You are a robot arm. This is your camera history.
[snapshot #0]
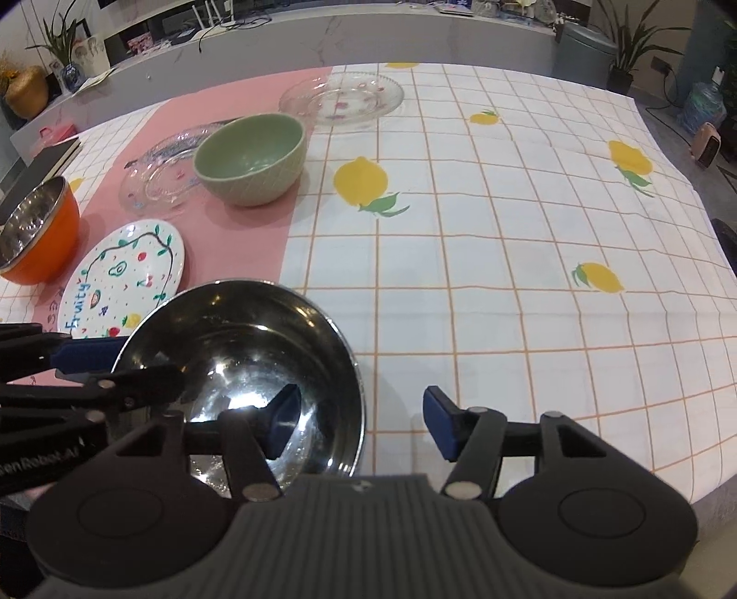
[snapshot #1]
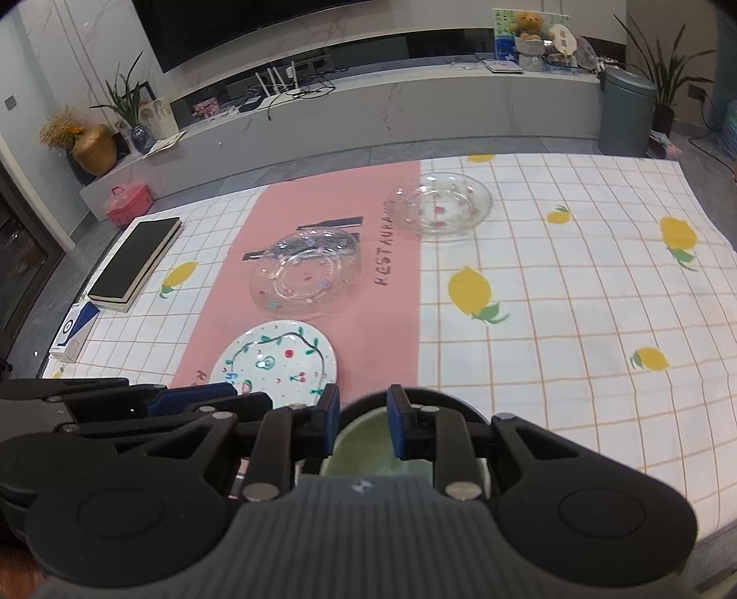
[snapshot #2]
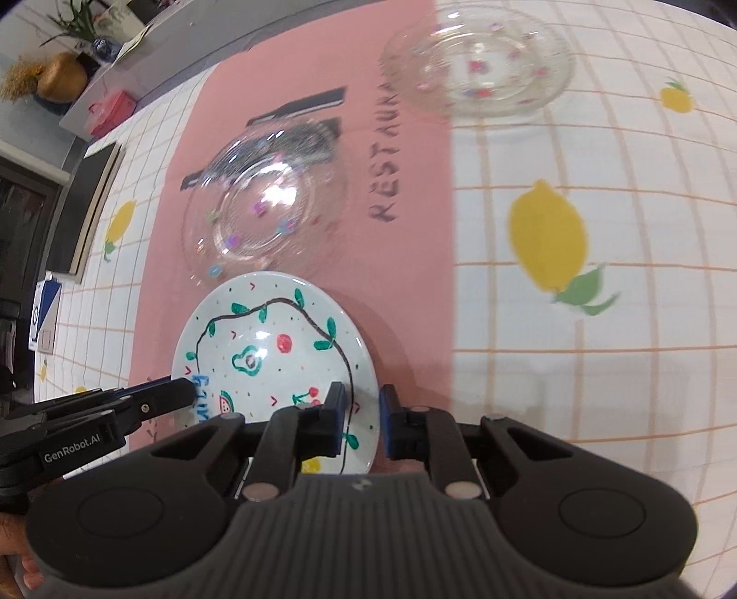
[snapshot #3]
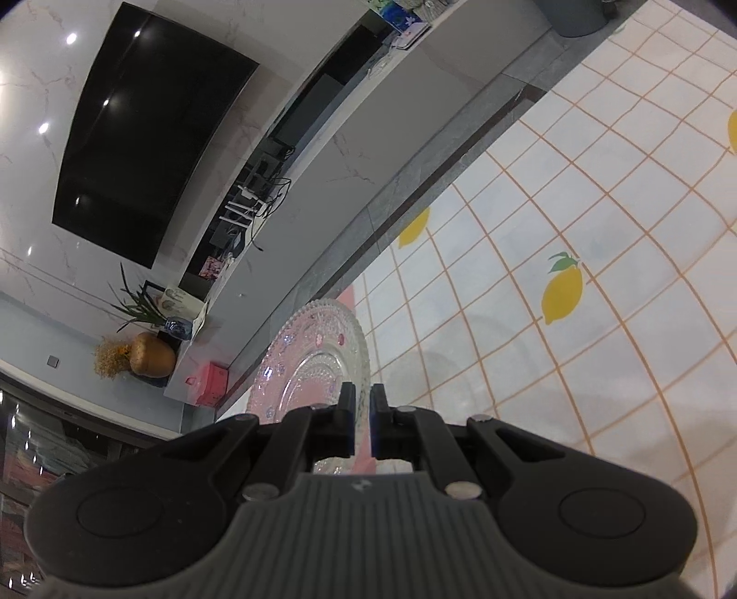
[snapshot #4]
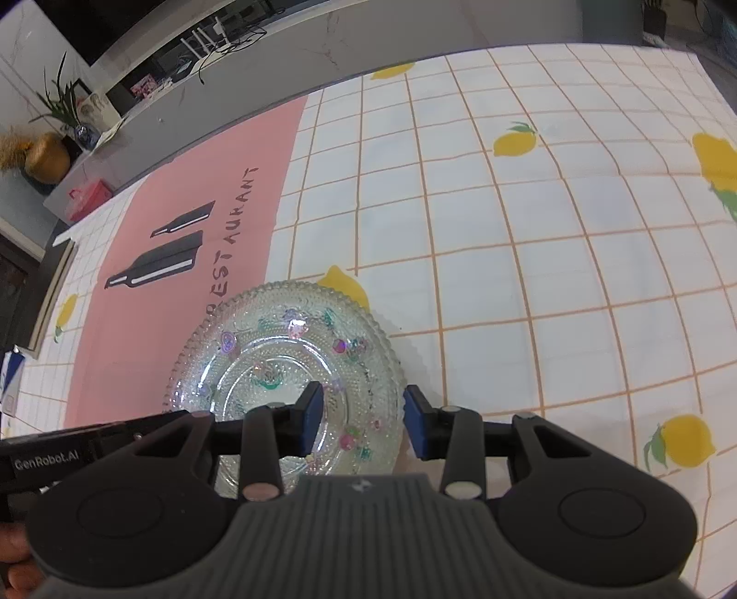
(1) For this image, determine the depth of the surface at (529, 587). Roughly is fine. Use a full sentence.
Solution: The camera is separated from the surface at (529, 587) by 32 mm.
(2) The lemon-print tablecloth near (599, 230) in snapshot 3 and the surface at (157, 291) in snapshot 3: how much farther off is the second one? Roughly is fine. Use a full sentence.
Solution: The extra depth of the surface at (157, 291) in snapshot 3 over the lemon-print tablecloth near (599, 230) in snapshot 3 is 1691 mm.
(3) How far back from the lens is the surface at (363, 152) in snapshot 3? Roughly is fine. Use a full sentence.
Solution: The depth of the surface at (363, 152) in snapshot 3 is 1227 mm.
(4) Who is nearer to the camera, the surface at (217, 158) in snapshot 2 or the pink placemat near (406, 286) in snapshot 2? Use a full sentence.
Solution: Comparing the surface at (217, 158) in snapshot 2 and the pink placemat near (406, 286) in snapshot 2, the smaller distance from the camera belongs to the pink placemat near (406, 286) in snapshot 2.
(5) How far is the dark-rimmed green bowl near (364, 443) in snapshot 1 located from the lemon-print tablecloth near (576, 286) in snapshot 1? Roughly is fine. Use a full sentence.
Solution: The distance separating the dark-rimmed green bowl near (364, 443) in snapshot 1 and the lemon-print tablecloth near (576, 286) in snapshot 1 is roughly 301 mm.
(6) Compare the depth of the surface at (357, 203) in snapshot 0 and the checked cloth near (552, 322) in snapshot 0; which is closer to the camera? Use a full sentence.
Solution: When the surface at (357, 203) in snapshot 0 and the checked cloth near (552, 322) in snapshot 0 are compared by distance to the camera, the closer is the checked cloth near (552, 322) in snapshot 0.
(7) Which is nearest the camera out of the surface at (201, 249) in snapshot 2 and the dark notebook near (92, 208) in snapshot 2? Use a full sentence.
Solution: Of the surface at (201, 249) in snapshot 2 and the dark notebook near (92, 208) in snapshot 2, the camera is closer to the surface at (201, 249) in snapshot 2.
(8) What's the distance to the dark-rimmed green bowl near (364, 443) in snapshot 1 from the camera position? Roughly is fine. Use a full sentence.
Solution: The dark-rimmed green bowl near (364, 443) in snapshot 1 sits 208 mm from the camera.
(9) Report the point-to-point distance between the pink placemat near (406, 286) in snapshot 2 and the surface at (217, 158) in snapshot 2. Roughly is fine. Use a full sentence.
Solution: Measured in 3D, the distance from the pink placemat near (406, 286) in snapshot 2 to the surface at (217, 158) in snapshot 2 is 221 mm.
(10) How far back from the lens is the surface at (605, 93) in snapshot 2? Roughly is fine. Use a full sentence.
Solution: The distance between the lens and the surface at (605, 93) in snapshot 2 is 170 mm.
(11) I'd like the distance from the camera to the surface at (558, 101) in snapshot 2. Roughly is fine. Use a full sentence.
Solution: The surface at (558, 101) in snapshot 2 is at a depth of 183 mm.
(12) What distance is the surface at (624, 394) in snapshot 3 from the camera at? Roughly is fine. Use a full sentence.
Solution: The camera is separated from the surface at (624, 394) in snapshot 3 by 148 mm.
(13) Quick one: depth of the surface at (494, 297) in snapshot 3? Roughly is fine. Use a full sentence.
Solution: The surface at (494, 297) in snapshot 3 appears at a camera distance of 250 mm.
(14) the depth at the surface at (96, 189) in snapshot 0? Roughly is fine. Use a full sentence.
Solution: The z-distance from the camera to the surface at (96, 189) in snapshot 0 is 338 mm.
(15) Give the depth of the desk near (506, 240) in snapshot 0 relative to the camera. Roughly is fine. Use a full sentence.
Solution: The desk near (506, 240) in snapshot 0 is at a depth of 257 mm.
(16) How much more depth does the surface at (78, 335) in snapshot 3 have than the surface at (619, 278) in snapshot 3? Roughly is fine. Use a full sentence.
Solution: How much farther the surface at (78, 335) in snapshot 3 is than the surface at (619, 278) in snapshot 3 from the camera: 1863 mm.
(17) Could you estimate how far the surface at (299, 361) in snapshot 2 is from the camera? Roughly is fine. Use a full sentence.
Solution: From where the picture was taken, the surface at (299, 361) in snapshot 2 is about 173 mm away.
